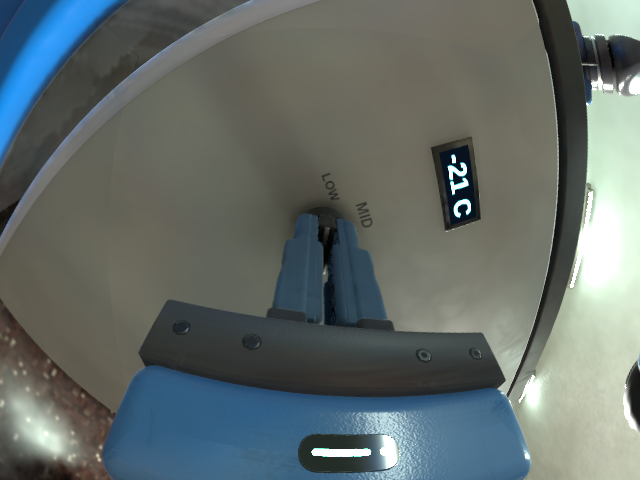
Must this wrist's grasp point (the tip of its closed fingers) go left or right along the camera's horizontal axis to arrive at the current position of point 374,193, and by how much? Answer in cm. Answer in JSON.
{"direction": "right", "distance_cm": 3.0}

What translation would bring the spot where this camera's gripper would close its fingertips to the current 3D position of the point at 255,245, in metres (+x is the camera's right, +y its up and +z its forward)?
(-0.044, -0.004, 0.019)

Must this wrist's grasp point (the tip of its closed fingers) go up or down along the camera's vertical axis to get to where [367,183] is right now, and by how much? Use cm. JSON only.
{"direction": "up", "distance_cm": 3.1}

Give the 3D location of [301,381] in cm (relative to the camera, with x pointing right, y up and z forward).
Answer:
(-0.4, -3.0, 5.2)

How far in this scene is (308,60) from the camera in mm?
116

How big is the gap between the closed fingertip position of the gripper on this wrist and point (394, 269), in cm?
6.1

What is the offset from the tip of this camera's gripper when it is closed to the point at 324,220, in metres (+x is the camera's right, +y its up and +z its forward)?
(0.001, 0.009, -0.013)

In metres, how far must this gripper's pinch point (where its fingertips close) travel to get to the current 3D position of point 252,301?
0.084

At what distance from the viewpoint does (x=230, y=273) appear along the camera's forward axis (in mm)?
184

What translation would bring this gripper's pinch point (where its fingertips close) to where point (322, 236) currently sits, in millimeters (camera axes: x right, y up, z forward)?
(0, 1, -15)

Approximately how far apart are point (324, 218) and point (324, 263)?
0.081ft

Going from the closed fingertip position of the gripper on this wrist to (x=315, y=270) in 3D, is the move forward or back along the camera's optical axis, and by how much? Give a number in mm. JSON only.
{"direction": "back", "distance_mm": 50}

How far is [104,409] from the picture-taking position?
1.355 feet

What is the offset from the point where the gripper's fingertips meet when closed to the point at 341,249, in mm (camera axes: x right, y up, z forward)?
(8, -5, -34)

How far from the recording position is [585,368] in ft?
5.965

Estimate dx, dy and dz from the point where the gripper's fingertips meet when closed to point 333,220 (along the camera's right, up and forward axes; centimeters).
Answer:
(0.6, 0.9, -1.1)

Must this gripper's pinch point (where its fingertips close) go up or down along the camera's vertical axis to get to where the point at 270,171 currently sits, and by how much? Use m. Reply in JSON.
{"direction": "up", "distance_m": 0.038}

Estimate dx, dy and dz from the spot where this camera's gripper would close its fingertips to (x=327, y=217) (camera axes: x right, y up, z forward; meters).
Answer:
(0.002, 0.011, -0.009)

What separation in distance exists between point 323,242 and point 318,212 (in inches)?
0.75
